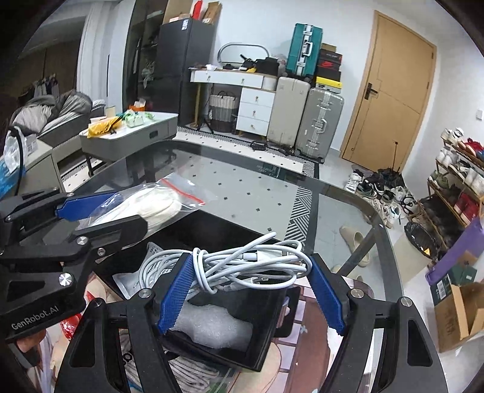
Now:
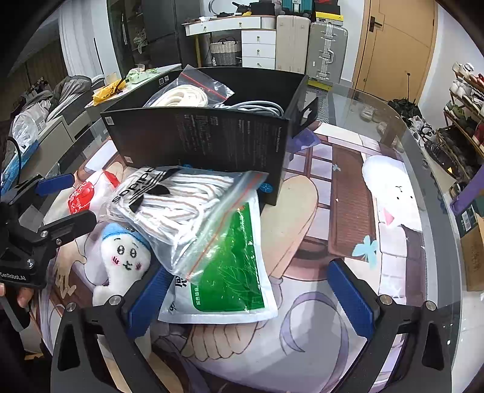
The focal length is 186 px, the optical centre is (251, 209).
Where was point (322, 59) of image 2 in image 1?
[314, 128]
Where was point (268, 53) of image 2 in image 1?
[263, 116]
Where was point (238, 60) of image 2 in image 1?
[233, 118]
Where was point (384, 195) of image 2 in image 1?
hidden
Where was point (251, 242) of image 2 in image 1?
out of view
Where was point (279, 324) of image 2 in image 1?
out of view
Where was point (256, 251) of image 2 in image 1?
out of view
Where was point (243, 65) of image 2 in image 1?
[238, 124]
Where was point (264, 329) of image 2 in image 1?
out of view
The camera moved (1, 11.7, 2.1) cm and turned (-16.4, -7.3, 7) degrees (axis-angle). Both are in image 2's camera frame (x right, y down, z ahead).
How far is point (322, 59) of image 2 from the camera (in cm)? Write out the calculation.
Match in image 1: (314, 128)
Lens distortion: too large to triangulate
Estimated depth ≈ 118.4 cm
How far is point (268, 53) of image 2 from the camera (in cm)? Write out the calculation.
Match in image 1: (263, 116)
Lens distortion: too large to triangulate
Estimated depth ≈ 132.9 cm
